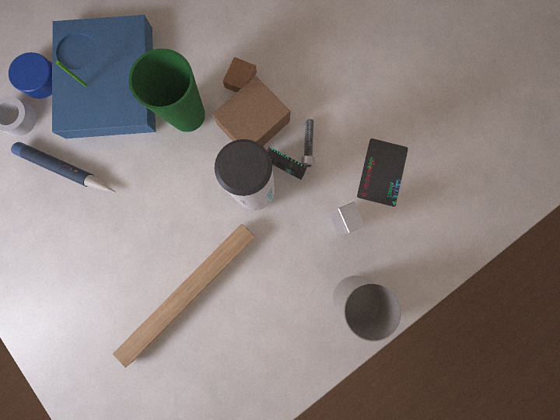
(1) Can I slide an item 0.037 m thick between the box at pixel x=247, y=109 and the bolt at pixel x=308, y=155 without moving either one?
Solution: no
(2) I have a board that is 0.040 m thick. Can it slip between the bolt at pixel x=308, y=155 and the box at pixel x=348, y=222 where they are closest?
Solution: yes
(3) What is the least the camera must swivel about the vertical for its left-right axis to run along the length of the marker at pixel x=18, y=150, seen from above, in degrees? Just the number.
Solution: 24
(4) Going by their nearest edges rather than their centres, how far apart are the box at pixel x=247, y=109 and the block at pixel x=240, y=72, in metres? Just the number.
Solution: 0.004
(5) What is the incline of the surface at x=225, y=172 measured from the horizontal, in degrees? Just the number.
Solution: 0
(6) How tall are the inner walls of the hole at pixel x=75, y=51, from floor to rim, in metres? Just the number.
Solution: 0.004
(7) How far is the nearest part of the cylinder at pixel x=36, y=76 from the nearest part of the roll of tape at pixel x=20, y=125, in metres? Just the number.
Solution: 0.012
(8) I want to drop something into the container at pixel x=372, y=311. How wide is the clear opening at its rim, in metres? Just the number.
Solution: 0.059
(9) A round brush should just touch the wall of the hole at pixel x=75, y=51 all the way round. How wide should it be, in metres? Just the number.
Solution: 0.053
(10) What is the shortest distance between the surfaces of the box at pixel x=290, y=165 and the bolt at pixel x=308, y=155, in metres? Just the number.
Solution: 0.004
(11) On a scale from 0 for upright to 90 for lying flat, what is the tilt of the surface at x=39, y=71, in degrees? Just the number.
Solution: 90
